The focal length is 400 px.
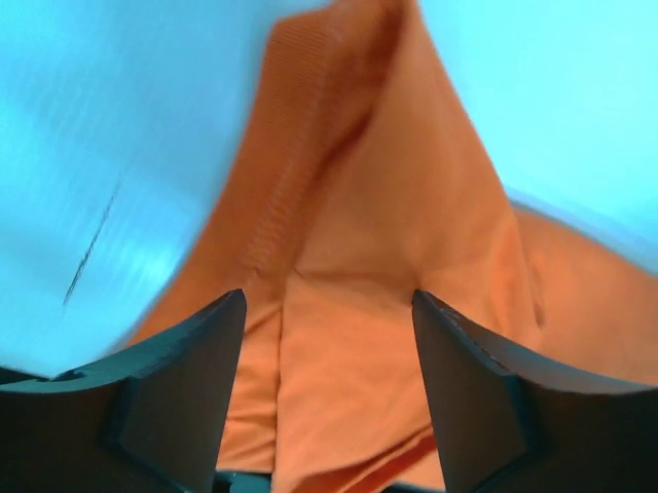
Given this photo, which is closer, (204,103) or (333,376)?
(204,103)

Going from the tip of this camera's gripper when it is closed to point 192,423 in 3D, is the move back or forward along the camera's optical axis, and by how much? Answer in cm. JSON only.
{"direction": "back", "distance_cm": 5.5}

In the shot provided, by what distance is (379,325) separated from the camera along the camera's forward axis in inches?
7.06

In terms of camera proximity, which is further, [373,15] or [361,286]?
[361,286]

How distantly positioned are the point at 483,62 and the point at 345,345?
0.411 ft

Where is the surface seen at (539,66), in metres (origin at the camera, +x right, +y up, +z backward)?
(0.074, 0.066, -0.142)

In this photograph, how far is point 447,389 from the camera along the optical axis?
10.4 centimetres

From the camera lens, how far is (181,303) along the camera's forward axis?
16.6 centimetres

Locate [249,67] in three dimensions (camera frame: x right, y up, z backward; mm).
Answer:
(-26, 58, -126)

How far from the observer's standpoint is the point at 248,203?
5.65 inches

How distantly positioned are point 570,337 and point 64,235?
23.9 centimetres

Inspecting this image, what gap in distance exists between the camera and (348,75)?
12.4 cm

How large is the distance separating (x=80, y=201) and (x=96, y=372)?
0.09 metres

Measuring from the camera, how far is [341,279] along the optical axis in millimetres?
161

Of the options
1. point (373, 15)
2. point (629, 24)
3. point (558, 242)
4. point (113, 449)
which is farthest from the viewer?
point (558, 242)

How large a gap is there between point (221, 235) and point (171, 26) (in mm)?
69

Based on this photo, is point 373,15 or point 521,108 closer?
point 373,15

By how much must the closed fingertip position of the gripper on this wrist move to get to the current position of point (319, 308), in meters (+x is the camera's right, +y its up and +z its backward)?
(-0.004, -0.006, -0.020)

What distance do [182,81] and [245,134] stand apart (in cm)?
2.4

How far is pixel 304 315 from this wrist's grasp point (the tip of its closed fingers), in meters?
0.03

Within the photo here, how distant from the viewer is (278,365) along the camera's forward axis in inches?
7.20

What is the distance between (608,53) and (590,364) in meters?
0.17

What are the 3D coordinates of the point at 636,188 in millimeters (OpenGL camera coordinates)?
(138, 29, -180)

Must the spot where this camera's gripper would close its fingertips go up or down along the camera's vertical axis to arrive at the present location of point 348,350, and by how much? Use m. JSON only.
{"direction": "down", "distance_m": 0.028}

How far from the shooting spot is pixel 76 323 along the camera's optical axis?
16.5 centimetres

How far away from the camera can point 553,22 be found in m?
0.13

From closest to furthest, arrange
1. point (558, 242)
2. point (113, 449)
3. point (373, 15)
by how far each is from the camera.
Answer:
1. point (113, 449)
2. point (373, 15)
3. point (558, 242)
